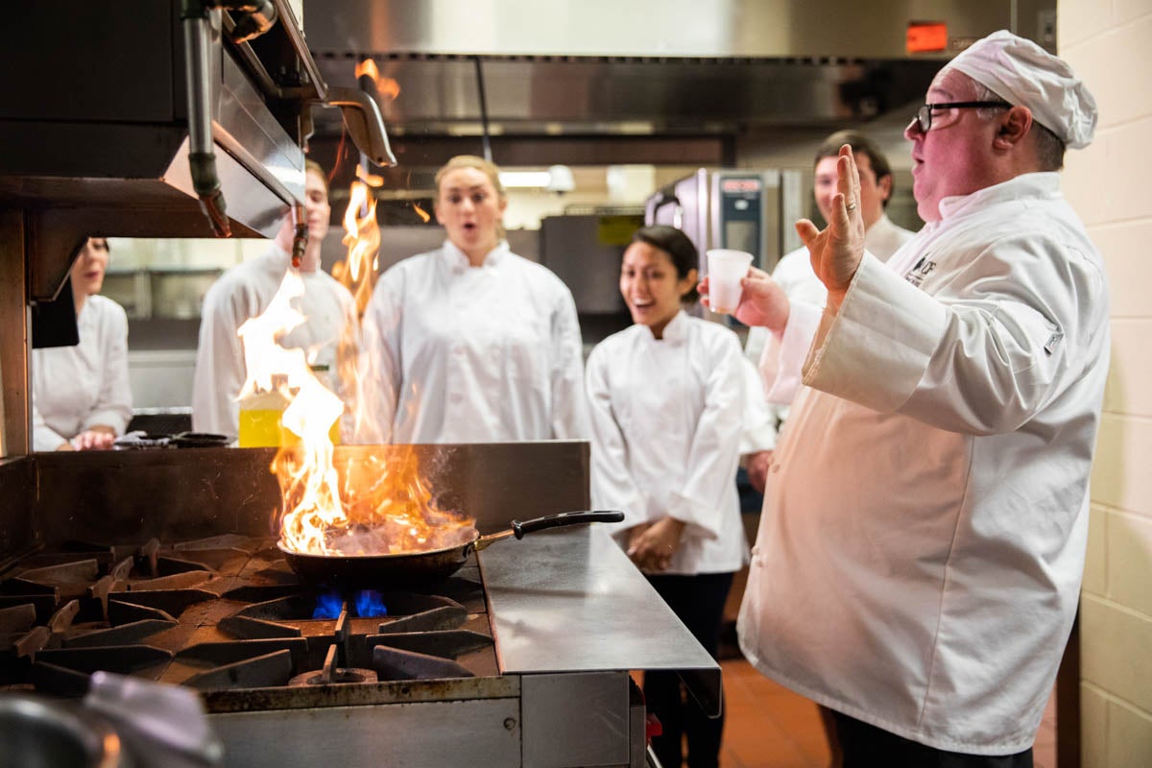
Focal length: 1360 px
Which of these two is the bigger thing: the black eyeglasses near x=949, y=105, the white chef coat near x=943, y=477?
The white chef coat.

In the real world, how long is the frying pan near x=421, y=559?
0.48 metres.

So how far away from us is the black eyeglasses near x=949, y=105 in this picture?
2.22 metres.

How far does the white chef coat near x=943, y=477 lie from the point of view of this shot?
2.11 metres.

please estimate depth for the frying pan near x=421, y=559
1.97 metres.

